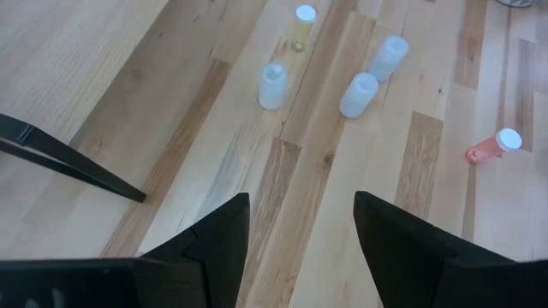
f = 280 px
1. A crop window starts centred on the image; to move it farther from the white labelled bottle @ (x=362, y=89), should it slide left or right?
Left
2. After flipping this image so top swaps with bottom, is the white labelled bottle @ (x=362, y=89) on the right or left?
Right
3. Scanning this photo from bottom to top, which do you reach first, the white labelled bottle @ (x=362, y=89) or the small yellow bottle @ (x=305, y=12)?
The white labelled bottle
